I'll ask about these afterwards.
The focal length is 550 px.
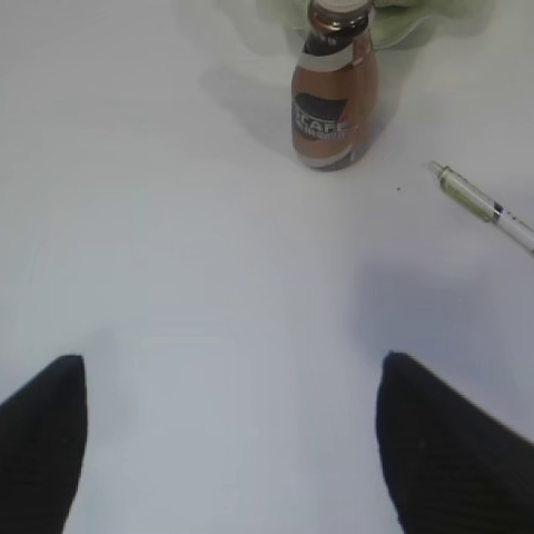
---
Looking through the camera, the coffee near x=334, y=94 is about 0.35 meters away.
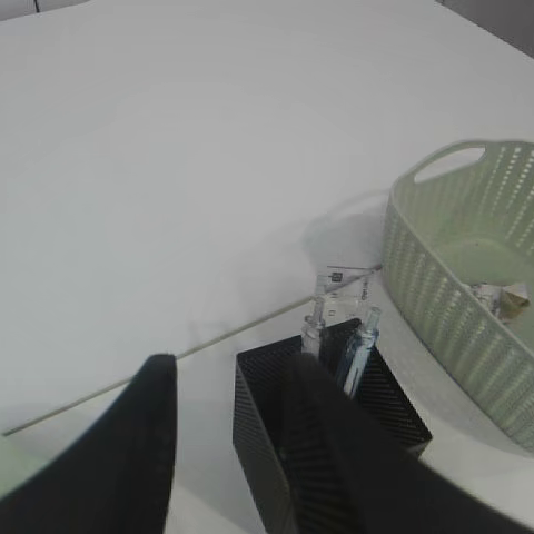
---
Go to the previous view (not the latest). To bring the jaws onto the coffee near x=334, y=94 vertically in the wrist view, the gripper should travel 0.04 meters up.
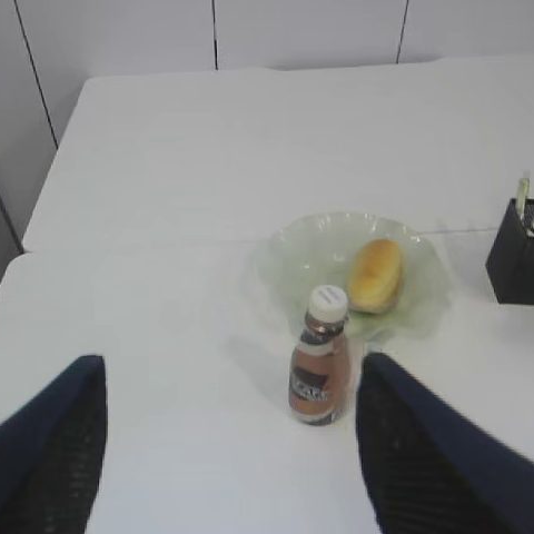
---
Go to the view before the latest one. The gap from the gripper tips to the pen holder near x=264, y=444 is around 0.16 meters.
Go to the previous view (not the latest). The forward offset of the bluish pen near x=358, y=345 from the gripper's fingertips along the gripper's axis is 0.14 meters.
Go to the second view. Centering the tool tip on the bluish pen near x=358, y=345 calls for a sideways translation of 0.07 meters right.
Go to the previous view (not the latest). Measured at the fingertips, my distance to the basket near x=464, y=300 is 0.25 meters.
